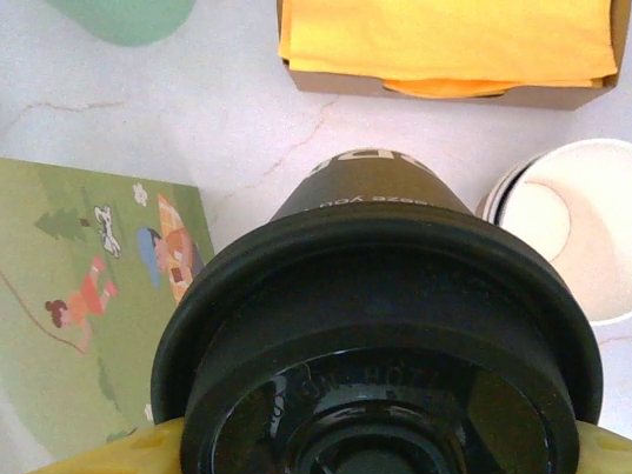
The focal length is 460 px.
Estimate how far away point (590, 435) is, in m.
0.084
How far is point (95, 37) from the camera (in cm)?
33.2
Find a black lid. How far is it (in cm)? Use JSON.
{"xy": [388, 369], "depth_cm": 7.1}
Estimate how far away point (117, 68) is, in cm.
33.5
